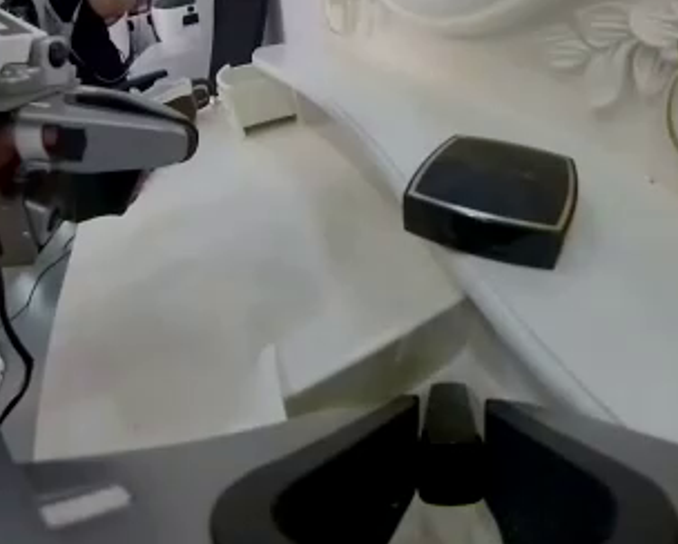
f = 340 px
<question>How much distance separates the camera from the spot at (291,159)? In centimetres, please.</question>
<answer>Close to 39.9 cm.</answer>
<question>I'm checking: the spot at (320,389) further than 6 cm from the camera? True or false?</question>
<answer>True</answer>
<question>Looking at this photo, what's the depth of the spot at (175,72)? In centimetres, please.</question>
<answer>Its depth is about 133.0 cm.</answer>
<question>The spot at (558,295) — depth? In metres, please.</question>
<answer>Estimated at 0.099 m.</answer>
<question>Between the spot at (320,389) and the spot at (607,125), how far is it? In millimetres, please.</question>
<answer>Roughly 202 mm in a straight line.</answer>
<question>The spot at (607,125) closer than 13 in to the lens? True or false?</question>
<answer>True</answer>
